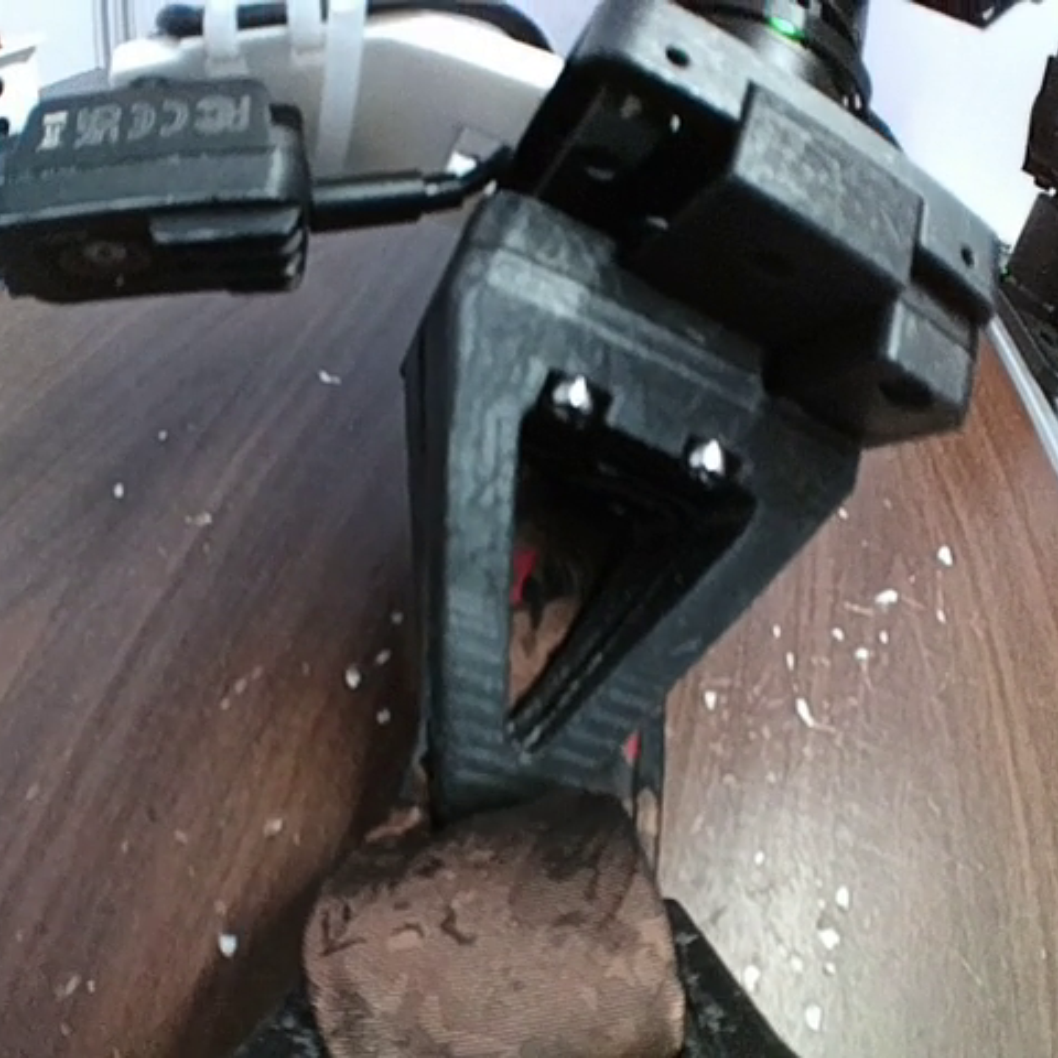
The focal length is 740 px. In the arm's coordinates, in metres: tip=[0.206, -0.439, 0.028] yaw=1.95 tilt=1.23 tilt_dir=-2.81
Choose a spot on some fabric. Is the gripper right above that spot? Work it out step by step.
Fabric: pixel (499, 935)
Spot straight below the gripper: (514, 936)
Offset right in the image ≈ -0.005 m
Offset up in the image ≈ -0.009 m
Image right, in the arm's axes = (cos(yaw), sin(yaw)) = (cos(1.95), sin(1.95)) = (-0.370, 0.929)
Image up, in the arm's axes = (-sin(yaw), cos(yaw)) = (-0.929, -0.370)
Move = offset right · image right + offset up · image up = -0.005 · (-0.370, 0.929) + (-0.009) · (-0.929, -0.370) = (0.010, -0.001) m
Target = tip + move = (0.206, -0.439) + (0.010, -0.001) = (0.216, -0.440) m
Length of the move = √(0.010² + (-0.001)²) = 0.010 m
Lined up (within 0.02 m)? 0.010 < 0.02, so yes
